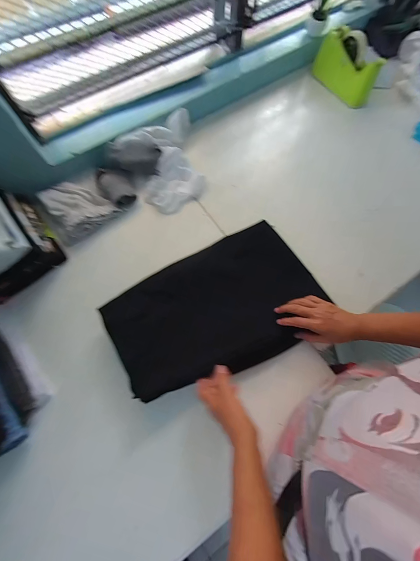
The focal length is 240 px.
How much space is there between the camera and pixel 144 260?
542 mm

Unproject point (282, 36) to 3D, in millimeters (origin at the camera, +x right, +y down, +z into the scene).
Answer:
(219, -732, 711)

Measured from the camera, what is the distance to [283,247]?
55.2cm

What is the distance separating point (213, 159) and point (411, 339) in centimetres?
59.5

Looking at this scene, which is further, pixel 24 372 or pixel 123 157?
pixel 123 157

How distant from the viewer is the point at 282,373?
494 mm

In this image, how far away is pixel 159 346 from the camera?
1.560ft

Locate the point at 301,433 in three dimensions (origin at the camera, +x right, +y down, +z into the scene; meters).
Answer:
(0.131, 0.219, 0.340)

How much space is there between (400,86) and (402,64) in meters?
0.096

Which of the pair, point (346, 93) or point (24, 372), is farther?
point (346, 93)

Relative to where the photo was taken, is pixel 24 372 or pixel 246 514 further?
pixel 24 372

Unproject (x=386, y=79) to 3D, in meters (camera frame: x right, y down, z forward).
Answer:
(0.593, -0.675, 0.794)

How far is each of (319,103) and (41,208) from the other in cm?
85.6

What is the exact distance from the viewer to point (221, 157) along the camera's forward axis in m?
0.655

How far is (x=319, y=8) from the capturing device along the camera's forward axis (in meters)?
0.657

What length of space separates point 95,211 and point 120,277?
0.573 feet

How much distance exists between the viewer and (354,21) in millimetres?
782

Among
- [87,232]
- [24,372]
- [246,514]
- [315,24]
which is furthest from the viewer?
[315,24]

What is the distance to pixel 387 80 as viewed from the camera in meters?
0.800

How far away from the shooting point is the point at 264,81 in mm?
723

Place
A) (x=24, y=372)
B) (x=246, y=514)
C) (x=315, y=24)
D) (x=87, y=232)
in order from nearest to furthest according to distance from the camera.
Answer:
(x=246, y=514) < (x=24, y=372) < (x=87, y=232) < (x=315, y=24)

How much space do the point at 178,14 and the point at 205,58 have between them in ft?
0.394

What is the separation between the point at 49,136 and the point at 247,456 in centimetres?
75.3
